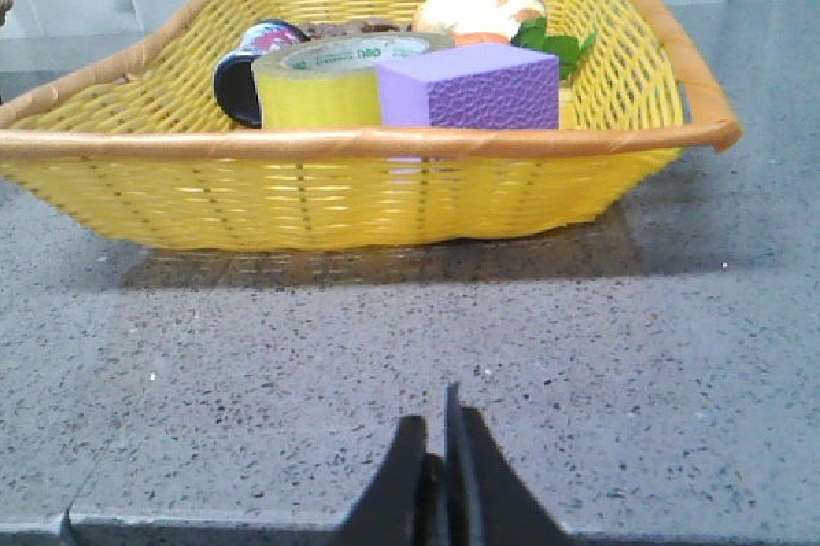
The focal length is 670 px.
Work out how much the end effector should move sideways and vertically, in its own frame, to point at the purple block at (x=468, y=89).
Right 11 mm; up 47 mm
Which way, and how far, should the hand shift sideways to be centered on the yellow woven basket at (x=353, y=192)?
Left 34 mm
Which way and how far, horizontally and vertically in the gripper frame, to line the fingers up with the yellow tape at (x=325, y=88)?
Left 54 mm; up 43 mm
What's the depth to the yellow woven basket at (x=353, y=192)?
About 263 mm
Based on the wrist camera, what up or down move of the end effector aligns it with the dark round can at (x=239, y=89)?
Up 34 mm
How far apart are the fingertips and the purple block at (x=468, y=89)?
About 182 mm
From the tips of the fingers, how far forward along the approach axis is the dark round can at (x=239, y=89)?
About 327 mm
